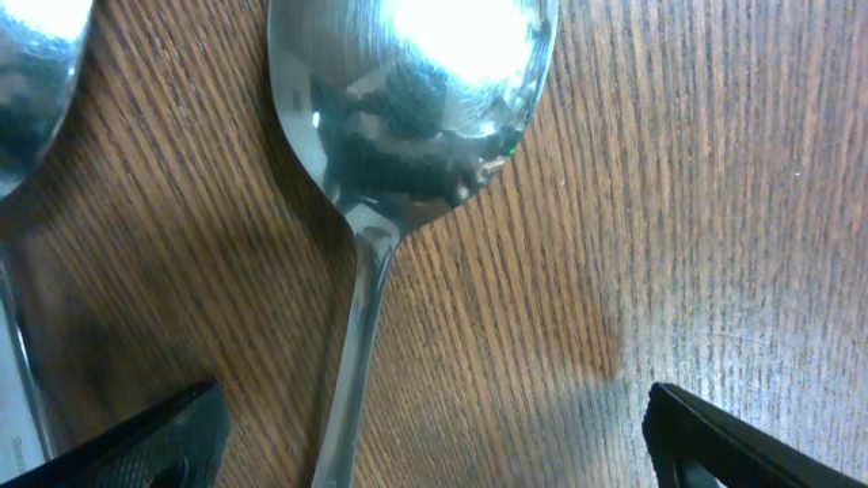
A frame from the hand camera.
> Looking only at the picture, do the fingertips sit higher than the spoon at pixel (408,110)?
No.
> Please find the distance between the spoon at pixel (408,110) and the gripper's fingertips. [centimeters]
6.1 cm.
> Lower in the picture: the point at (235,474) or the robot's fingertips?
The point at (235,474).
